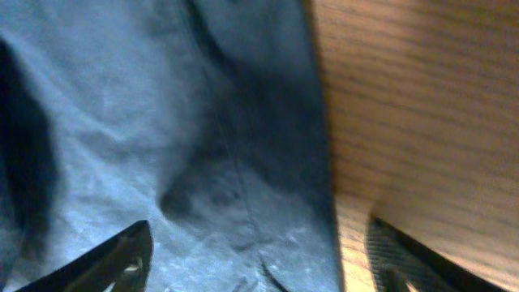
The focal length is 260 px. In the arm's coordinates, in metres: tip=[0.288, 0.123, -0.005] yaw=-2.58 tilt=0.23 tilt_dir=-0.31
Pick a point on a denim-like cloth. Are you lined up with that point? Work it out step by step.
Denim-like cloth: at (163, 124)
Spot straight below the gripper: (259, 230)
Error right in the image ≈ -0.037 m
Error up in the image ≈ 0.040 m
Image right, in the arm's axes = (cos(yaw), sin(yaw)) = (cos(-2.58), sin(-2.58)) = (-0.846, -0.533)
Image up, in the arm's axes = (-sin(yaw), cos(yaw)) = (0.533, -0.846)
Move = error right × image right + error up × image up = -0.037 × (-0.846, -0.533) + 0.040 × (0.533, -0.846) = (0.053, -0.014) m
Target = tip + move = (0.288, 0.123) + (0.053, -0.014) = (0.341, 0.109) m
Distance to move = √(0.053² + (-0.014)²) = 0.055 m
Lined up (within 0.02 m)? 0.055 ≥ 0.02, so no
